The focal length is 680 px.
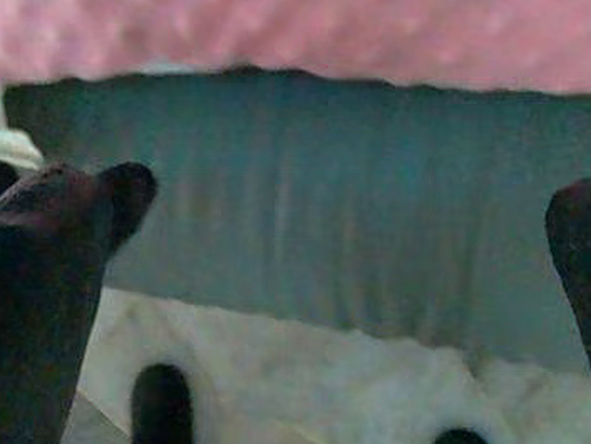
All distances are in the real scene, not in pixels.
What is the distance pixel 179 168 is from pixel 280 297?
0.242ft

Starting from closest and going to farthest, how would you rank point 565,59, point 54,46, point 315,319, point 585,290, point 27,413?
point 27,413, point 585,290, point 565,59, point 54,46, point 315,319

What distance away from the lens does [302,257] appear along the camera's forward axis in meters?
0.284

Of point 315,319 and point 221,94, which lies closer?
point 221,94

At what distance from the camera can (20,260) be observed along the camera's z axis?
69 millimetres

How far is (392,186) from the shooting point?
0.257m

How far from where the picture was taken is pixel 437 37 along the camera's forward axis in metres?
0.204

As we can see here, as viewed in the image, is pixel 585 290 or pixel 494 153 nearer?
pixel 585 290

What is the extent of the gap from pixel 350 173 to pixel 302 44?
0.193 feet

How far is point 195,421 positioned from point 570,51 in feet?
2.060

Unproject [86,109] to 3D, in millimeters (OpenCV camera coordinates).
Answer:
(-89, -48, 283)

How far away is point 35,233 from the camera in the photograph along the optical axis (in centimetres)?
7.3

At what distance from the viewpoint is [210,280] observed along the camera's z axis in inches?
12.25

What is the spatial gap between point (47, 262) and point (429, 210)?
19.7 centimetres

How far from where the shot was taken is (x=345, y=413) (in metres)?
0.702

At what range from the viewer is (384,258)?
0.270m

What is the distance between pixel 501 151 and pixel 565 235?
0.146 m

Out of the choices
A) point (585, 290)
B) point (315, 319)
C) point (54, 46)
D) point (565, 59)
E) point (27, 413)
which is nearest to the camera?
point (27, 413)

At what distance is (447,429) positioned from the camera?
2.214 feet

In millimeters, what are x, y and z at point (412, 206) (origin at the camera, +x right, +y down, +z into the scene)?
(44, -6, 257)

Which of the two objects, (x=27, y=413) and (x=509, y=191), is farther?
(x=509, y=191)

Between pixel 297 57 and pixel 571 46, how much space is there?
0.086 m

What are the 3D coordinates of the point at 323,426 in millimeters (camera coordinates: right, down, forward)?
(28, 202, 707)
